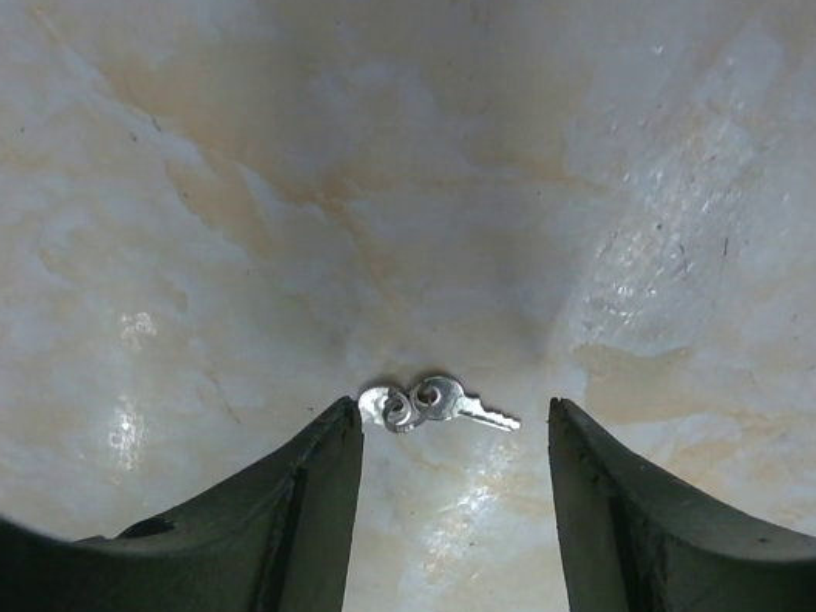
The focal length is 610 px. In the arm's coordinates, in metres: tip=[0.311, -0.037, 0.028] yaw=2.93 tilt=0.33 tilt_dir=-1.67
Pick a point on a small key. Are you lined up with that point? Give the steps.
Small key: at (439, 399)
Where the gripper would land: (459, 376)
Gap right in the image ≈ -0.006 m
Gap up in the image ≈ -0.007 m
Image right, in the arm's axes = (cos(yaw), sin(yaw)) = (cos(2.93), sin(2.93)) = (-0.978, 0.210)
Image up, in the arm's axes = (-sin(yaw), cos(yaw)) = (-0.210, -0.978)
Move = gap right × image right + gap up × image up = -0.006 × (-0.978, 0.210) + (-0.007) × (-0.210, -0.978) = (0.007, 0.006) m
Goal = tip + move = (0.311, -0.037) + (0.007, 0.006) = (0.318, -0.031) m
Length of the move = √(0.007² + 0.006²) = 0.009 m
Lined up (within 0.02 m)? 0.009 < 0.02, so yes
